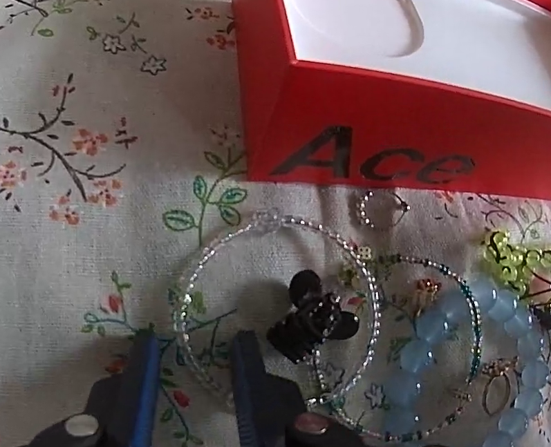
- depth from camera for the spot at pixel (90, 415)
Use m.
= 0.075
- Compute the depth of the spot at pixel (414, 300) in camera coordinates. Use m.
= 0.140
- How far is the spot at pixel (416, 61) from me, looking through this camera? Use m.
= 0.133
- What distance is the spot at pixel (447, 345) from the camera at? Use m.
= 0.135
- How far from the camera would you say the spot at pixel (195, 187) is? Use m.
= 0.134
- need distance the spot at pixel (414, 300) to the spot at pixel (90, 415)
Use m.
= 0.108
